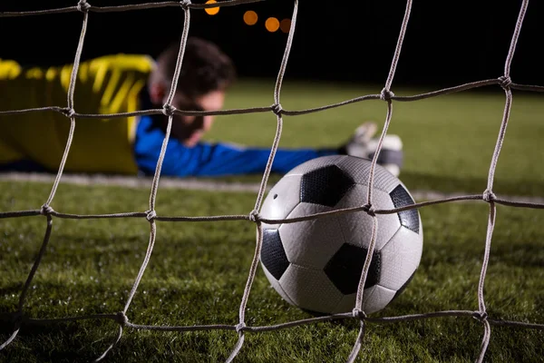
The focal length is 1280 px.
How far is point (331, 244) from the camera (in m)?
1.615
